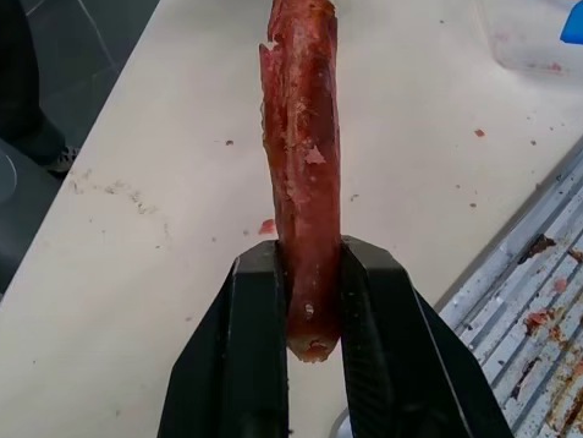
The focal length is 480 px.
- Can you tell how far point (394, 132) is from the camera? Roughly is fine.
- Its depth is about 23 centimeters.
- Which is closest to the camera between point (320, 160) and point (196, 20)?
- Pretty sure it's point (320, 160).
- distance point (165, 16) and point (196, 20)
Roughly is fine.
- Around 2 centimeters, point to point.
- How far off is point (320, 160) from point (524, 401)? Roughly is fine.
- About 12 centimeters apart.
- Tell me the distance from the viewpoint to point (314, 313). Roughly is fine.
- I'd say 9 centimeters.
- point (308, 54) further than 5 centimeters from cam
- yes
